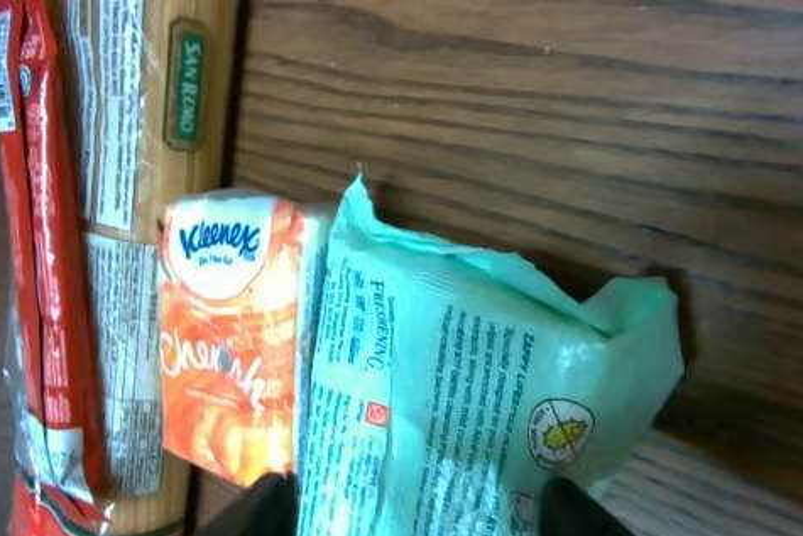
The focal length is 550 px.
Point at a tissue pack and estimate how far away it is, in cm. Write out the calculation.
Location: (227, 340)
Edges: (216, 476), (248, 192)
Span in pixels = √((248 - 216)² + (476 - 192)²) = 286 px
True span ≈ 7.6 cm
Distance = focal length × true span / span in pixels = 550 × 7.6 / 286 = 14.6 cm
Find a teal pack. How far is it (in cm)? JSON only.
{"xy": [460, 406], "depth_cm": 10.0}
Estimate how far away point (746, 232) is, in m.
0.10
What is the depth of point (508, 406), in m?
0.10
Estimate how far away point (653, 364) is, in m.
0.10
